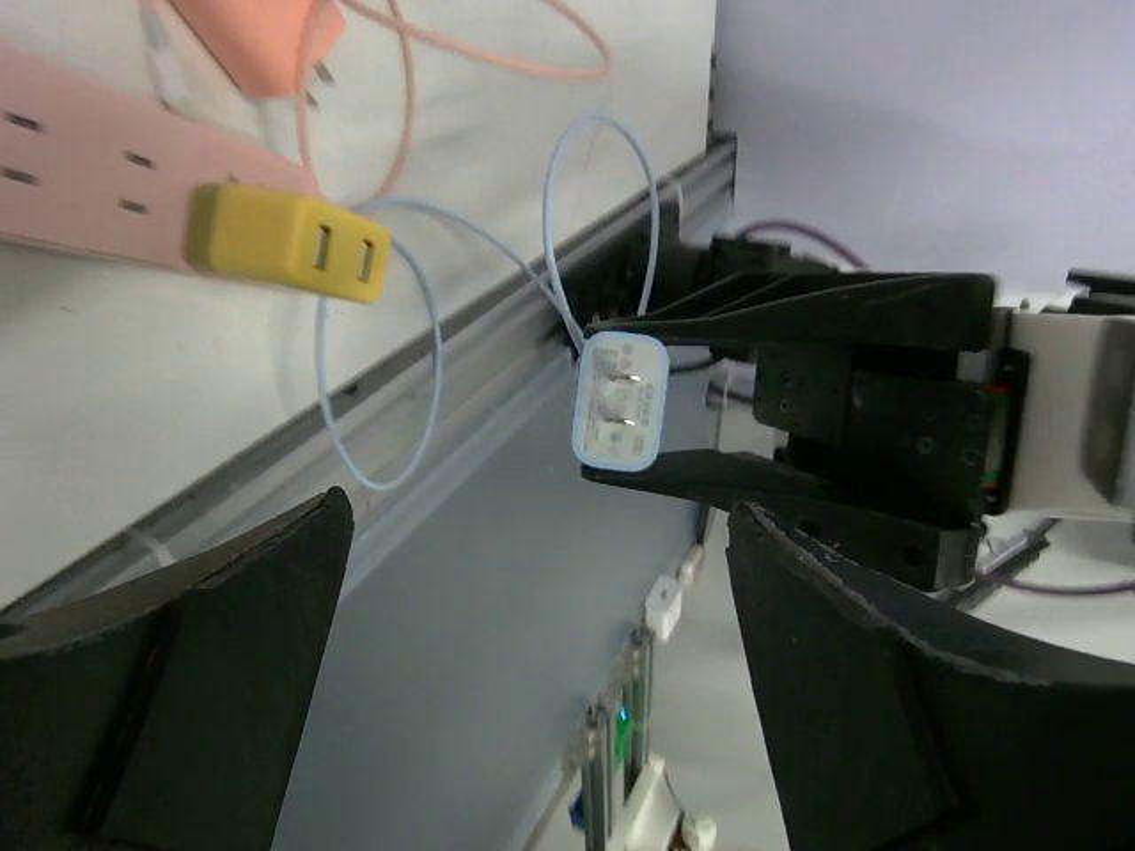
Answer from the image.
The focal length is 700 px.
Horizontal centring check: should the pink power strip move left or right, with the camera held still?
right
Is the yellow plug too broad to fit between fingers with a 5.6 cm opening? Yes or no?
No.
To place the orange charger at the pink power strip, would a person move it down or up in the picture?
down
